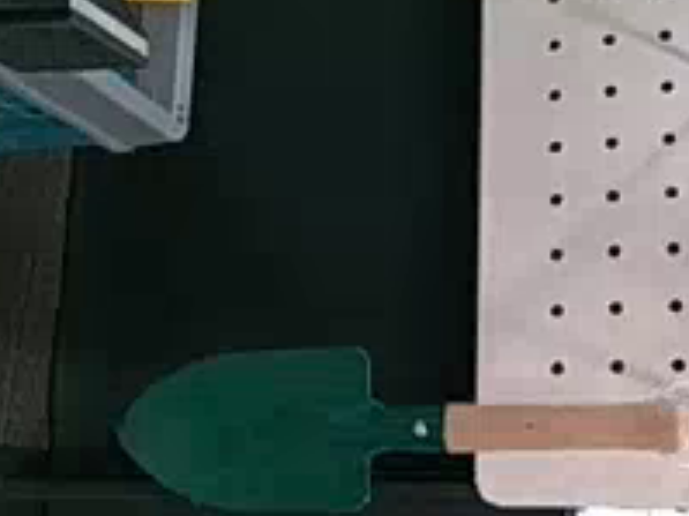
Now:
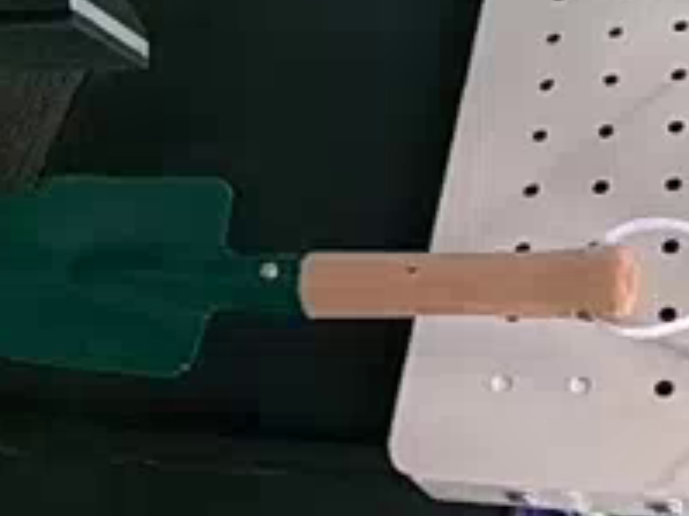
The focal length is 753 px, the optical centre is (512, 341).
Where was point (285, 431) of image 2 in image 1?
[377, 463]
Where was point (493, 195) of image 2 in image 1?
[524, 264]
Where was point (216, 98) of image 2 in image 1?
[228, 137]
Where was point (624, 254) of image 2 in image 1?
[683, 413]
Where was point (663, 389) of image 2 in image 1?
hidden
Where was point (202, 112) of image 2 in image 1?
[218, 152]
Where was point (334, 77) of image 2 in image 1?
[342, 115]
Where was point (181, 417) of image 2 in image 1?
hidden
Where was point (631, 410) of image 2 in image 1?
hidden
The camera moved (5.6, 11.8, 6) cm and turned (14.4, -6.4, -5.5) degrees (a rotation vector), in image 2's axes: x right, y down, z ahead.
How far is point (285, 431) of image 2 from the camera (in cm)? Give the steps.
In image 1: (377, 463)
Lens distortion: small
Corrected for the turn = (377, 463) rotated by (-14.4, 6.4, 5.5) degrees = (435, 656)
Shift in y = 656 - 431 = 225 px
Pixels from centre = 656 - 341 = 315 px
Depth = (focal length · move down - pixels from centre · move ahead) / shift = (753 · 11.8 - 315 · 6) / 225 = (8885.4 - 1890) / 225 = 6995.4 / 225 = 31.1 cm
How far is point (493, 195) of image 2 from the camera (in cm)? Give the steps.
In image 1: (524, 264)
Lens distortion: small
Corrected for the turn = (524, 264) rotated by (-14.4, 6.4, 5.5) degrees = (608, 460)
Shift in y = 460 - 195 = 265 px
Pixels from centre = 460 - 341 = 119 px
Depth = (focal length · move down - pixels from centre · move ahead) / shift = (753 · 11.8 - 119 · 6) / 265 = (8885.4 - 714) / 265 = 8171.4 / 265 = 30.8 cm
